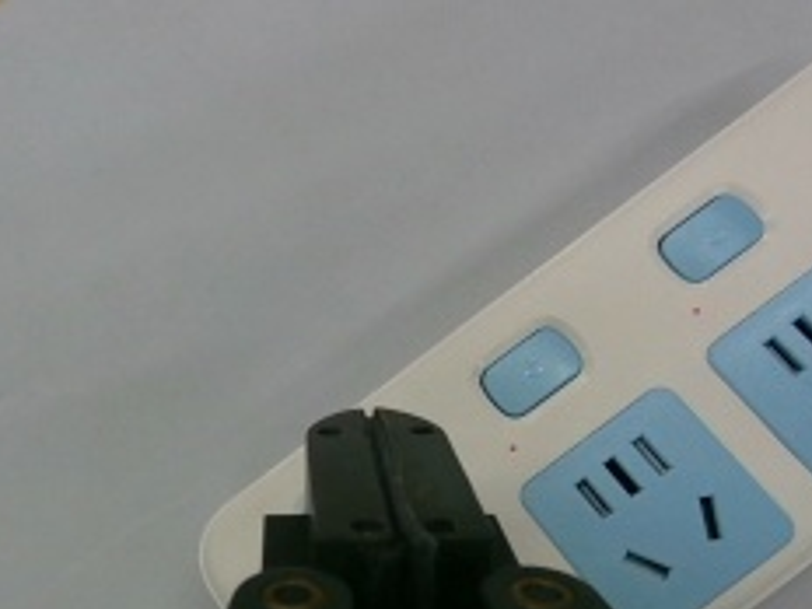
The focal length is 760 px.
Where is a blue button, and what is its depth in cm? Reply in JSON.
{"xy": [712, 236], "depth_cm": 14.1}
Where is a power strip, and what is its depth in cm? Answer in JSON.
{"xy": [775, 341], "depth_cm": 13.5}
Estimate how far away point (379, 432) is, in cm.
11.8
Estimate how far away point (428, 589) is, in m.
0.08
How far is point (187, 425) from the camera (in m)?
0.19
